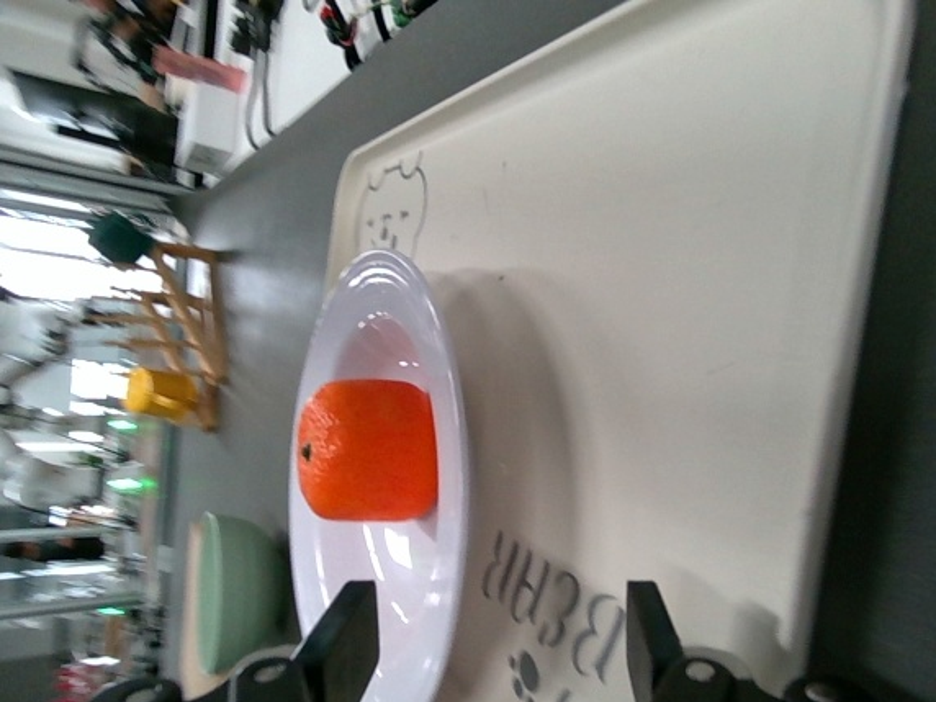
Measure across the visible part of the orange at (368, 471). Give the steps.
Physical size ≈ 6.1 cm
Opposite edges: (368, 380), (368, 521)
Size in the image = 521 − 380 = 141 px
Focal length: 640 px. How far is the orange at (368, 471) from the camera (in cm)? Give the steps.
Distance from the camera = focal length × physical size / size in the image = 640 × 6.1 / 141 = 27.7 cm
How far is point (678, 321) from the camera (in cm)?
18.2
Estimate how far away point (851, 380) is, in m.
0.139
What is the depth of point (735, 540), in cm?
15.9
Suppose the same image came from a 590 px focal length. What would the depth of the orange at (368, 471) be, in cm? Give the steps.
Distance from the camera = focal length × physical size / size in the image = 590 × 6.1 / 141 = 25.5 cm
